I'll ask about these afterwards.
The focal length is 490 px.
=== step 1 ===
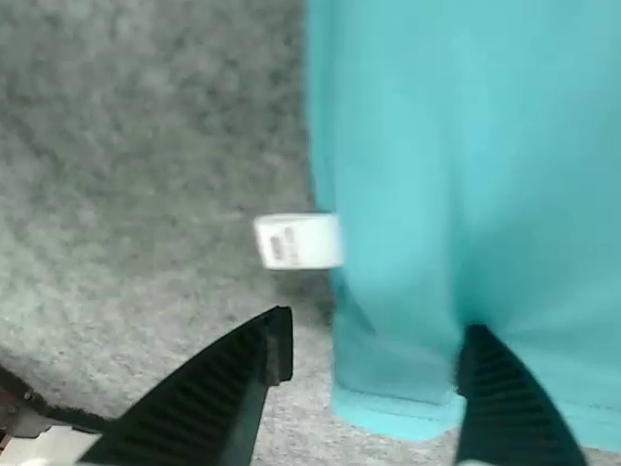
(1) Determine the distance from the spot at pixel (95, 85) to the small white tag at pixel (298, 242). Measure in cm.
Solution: about 4.5 cm
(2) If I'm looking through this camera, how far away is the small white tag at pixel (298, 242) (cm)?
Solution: about 9.9 cm
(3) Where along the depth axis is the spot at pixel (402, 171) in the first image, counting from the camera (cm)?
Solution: about 8.2 cm
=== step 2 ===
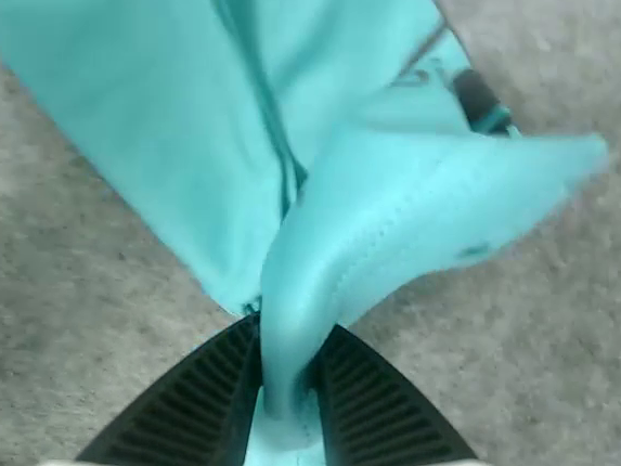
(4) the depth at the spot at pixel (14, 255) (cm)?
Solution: about 21.7 cm
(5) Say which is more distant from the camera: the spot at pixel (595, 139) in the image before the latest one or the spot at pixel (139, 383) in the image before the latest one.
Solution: the spot at pixel (139, 383) in the image before the latest one
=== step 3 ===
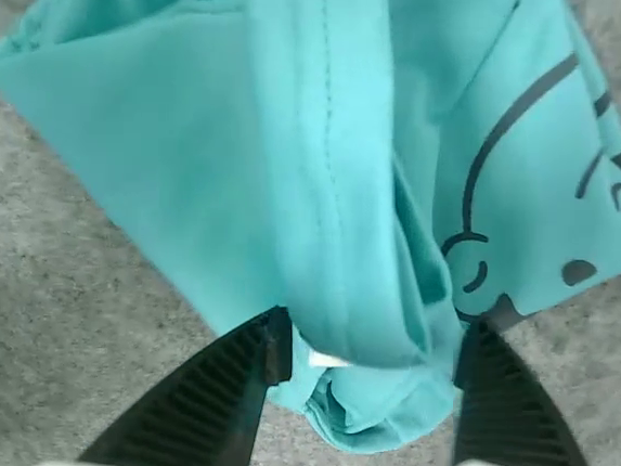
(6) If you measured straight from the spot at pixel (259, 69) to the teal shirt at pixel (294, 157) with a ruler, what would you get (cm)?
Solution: about 1.9 cm
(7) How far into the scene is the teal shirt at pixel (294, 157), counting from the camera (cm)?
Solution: about 10.5 cm
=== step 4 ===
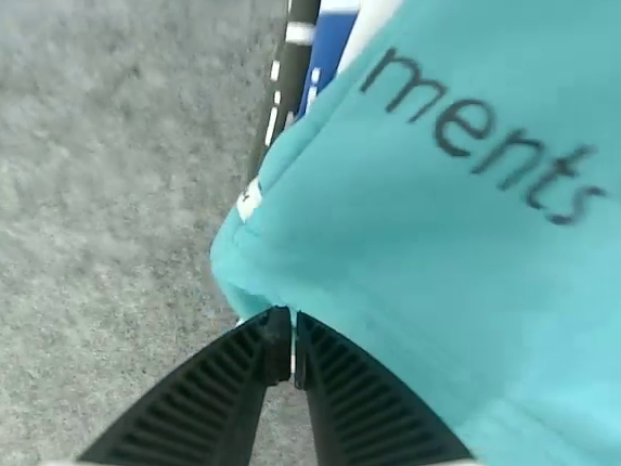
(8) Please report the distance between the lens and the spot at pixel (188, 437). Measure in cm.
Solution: about 8.6 cm
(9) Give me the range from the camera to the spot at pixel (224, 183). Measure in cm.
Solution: about 21.0 cm
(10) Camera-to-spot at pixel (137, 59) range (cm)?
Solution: about 19.5 cm
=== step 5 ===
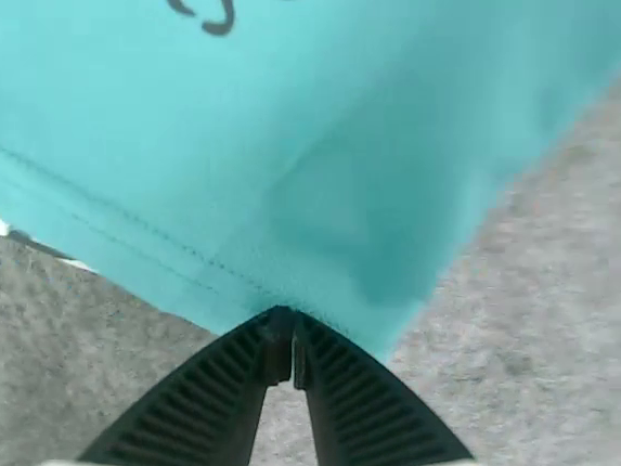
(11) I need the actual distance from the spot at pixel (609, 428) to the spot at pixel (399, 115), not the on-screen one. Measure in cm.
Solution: about 20.6 cm
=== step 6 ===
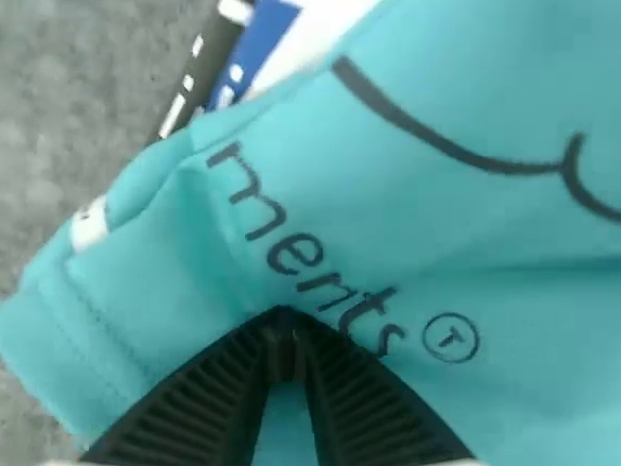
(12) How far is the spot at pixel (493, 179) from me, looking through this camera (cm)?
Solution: about 11.1 cm
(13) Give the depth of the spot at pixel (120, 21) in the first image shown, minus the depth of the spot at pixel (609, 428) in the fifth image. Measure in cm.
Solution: -17.6 cm
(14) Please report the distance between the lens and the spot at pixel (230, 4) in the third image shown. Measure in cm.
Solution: about 12.0 cm
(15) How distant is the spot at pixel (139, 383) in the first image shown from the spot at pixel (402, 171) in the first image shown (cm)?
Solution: about 12.8 cm
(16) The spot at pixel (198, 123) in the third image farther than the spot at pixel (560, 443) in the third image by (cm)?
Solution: about 5.0 cm
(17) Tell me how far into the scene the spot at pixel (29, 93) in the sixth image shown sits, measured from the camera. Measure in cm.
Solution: about 15.3 cm
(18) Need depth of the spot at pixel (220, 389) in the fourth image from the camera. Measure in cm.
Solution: about 9.8 cm
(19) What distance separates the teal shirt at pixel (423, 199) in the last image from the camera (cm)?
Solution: about 11.5 cm
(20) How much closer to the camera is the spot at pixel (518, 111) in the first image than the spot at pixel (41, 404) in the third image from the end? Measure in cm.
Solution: 17.3 cm
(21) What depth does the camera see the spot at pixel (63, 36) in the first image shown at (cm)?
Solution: about 7.7 cm
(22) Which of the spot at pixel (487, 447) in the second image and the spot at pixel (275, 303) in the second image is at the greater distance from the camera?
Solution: the spot at pixel (487, 447) in the second image
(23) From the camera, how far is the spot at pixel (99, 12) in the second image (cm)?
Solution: about 16.4 cm
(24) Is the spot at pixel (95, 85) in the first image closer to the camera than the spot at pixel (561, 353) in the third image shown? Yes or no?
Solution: yes
